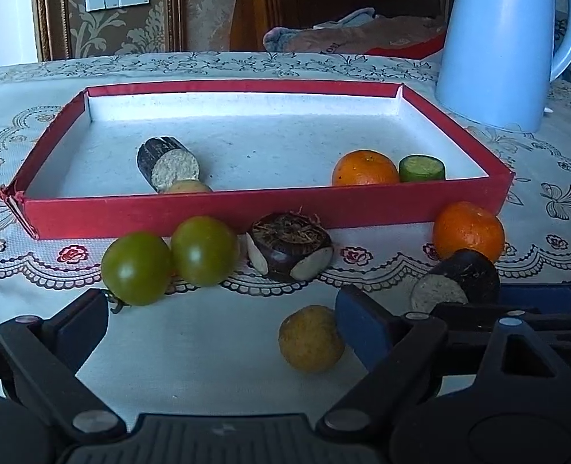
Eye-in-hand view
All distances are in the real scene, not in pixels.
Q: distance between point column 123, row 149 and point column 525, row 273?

30.5 centimeters

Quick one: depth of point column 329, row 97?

39.8 centimeters

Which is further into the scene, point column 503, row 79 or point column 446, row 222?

Point column 503, row 79

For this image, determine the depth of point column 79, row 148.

31.4 centimeters

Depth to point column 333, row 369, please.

17.5 centimeters

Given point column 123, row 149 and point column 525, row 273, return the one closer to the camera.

Point column 525, row 273

